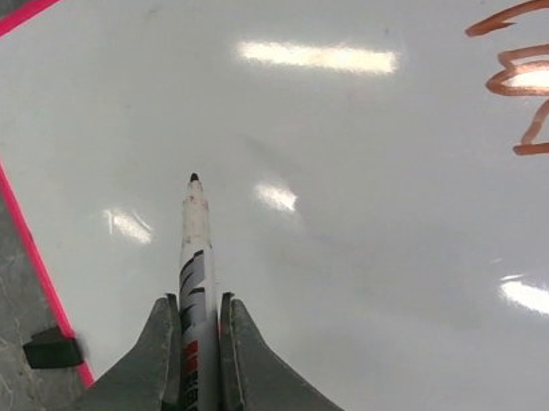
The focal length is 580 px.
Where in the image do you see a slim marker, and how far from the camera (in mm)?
(193, 231), 165 mm

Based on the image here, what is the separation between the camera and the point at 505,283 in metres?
0.206

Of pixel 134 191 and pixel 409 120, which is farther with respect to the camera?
pixel 134 191

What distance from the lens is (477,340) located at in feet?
0.694

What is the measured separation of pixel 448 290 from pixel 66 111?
0.544 ft

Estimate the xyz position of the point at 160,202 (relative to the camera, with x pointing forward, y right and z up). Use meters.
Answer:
(0.234, -0.047, 0.001)

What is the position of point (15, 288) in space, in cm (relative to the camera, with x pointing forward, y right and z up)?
(27.5, -13.0, -4.2)

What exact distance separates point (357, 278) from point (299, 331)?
0.107 ft

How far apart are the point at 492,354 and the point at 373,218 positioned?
64 millimetres

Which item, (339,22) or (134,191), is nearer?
(339,22)

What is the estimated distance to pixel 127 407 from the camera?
7.4cm

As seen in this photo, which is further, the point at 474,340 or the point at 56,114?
the point at 56,114

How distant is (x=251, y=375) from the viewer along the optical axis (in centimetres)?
8.9

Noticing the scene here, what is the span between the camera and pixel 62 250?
25.0cm

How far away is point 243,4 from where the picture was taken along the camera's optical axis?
0.690 ft

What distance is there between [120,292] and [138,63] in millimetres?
98

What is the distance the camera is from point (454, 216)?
0.676ft

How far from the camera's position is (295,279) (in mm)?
225
